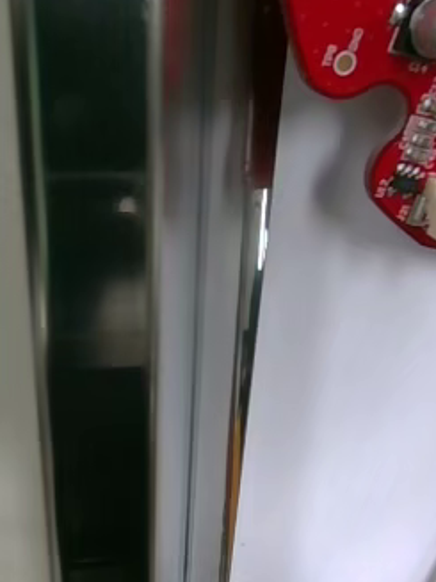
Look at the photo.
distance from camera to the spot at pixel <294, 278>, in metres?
Roughly 0.106 metres.
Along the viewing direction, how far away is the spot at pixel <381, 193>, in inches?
About 3.9 inches.
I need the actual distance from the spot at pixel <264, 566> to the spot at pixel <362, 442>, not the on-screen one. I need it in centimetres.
They're about 3.1 centimetres apart.
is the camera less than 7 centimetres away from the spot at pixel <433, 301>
nope
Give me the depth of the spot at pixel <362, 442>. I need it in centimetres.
11.8 centimetres.
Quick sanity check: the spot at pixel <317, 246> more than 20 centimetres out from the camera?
nope
